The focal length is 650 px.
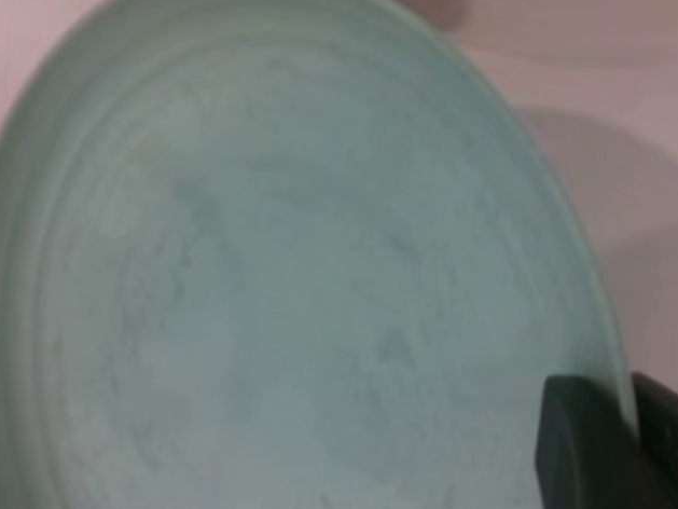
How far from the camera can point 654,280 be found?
8.79 inches

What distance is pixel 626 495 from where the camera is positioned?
0.282 feet

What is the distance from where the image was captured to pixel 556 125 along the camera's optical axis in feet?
0.825

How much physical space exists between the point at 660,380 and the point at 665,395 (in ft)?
0.377

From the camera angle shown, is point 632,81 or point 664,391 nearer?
point 664,391

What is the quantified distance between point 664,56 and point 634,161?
0.037m

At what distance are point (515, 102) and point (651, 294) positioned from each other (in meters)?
0.091

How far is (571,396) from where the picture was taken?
11.3 cm

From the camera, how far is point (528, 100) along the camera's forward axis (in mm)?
260

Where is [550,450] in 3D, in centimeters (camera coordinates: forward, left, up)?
(10.8, -3.5, -3.2)

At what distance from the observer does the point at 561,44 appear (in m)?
0.254

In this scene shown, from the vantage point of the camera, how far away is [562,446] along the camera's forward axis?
0.332 feet

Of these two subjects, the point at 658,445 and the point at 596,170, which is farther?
the point at 596,170

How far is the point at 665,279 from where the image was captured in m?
0.221

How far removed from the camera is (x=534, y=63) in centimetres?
26.0

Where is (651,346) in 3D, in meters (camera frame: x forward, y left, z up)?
(0.221, -0.104, -0.031)

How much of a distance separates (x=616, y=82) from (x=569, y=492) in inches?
7.50

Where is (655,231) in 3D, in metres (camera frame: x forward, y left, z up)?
(0.225, -0.107, 0.008)

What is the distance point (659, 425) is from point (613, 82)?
16.3cm

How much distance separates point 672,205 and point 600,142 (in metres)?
0.034

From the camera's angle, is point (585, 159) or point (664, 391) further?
point (585, 159)
